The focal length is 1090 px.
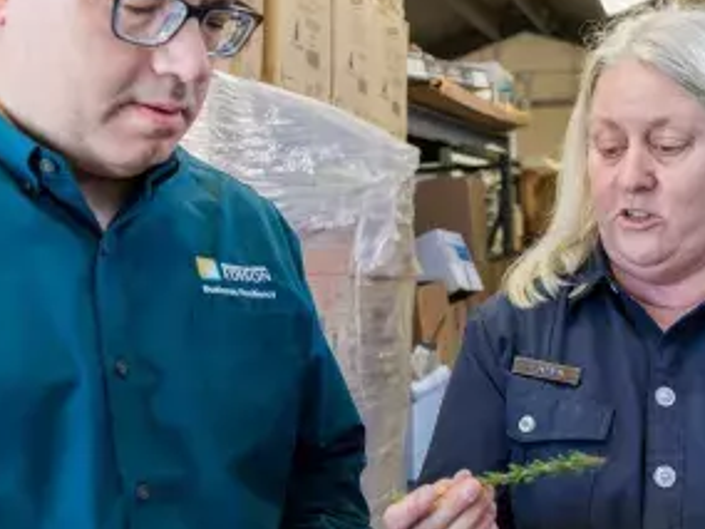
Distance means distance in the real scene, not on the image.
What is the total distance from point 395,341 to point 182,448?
1.57 meters

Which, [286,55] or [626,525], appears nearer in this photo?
[626,525]

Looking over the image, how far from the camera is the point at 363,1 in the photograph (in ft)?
9.70

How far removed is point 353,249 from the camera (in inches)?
93.6

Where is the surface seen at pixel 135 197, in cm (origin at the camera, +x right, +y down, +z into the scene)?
(-22, -7, 112)

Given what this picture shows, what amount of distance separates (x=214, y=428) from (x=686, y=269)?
0.64m

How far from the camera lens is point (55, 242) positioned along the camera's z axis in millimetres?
1028

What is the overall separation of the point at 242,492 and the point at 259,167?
1044 mm

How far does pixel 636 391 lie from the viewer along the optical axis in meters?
1.33

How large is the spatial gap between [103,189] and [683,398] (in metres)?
0.73

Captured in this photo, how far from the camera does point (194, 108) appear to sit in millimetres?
1081

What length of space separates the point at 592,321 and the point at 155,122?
0.65 metres

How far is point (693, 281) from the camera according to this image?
1375 mm

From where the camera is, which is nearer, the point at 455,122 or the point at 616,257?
the point at 616,257

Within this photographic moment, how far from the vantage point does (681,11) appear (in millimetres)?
1407

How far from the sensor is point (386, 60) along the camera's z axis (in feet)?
10.6

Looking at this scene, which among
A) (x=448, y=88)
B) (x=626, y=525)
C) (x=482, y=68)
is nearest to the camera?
(x=626, y=525)

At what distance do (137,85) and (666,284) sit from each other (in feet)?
2.39

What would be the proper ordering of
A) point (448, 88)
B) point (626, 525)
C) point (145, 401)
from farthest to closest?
point (448, 88), point (626, 525), point (145, 401)

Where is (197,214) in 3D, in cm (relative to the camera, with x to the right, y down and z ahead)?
(-17, -5, 119)

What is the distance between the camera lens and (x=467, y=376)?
140 centimetres

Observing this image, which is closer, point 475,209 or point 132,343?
point 132,343

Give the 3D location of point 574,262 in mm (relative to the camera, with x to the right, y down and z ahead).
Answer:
(304, -3, 1463)
